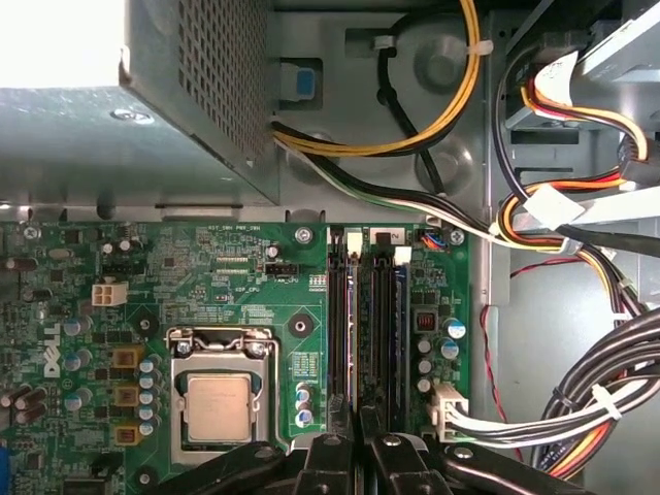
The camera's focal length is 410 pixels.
Could you check which is nearer to the camera, pixel (625,51) or the processor at pixel (219,405)? Use a full sentence.

Of pixel (625,51) and the processor at pixel (219,405), the one in front from the camera's view is pixel (625,51).

What's the camera's distance to pixel (446,383) (inches)? Use a full sentence.

Along the camera's viewing axis, pixel (446,383) is 7.3 inches out.

Checking: how far is pixel (223,24) from my camera right now (inches)? Use a full sentence.

The range from the camera to pixel (223,24) is 4.0 inches.

Find out if pixel (609,103) is farther than 3 inches from the camera

yes

closest to cam between pixel (405,460) and pixel (30,292)? Use a full sentence.

Looking at pixel (405,460) and pixel (30,292), what sits nearer the lens is pixel (405,460).

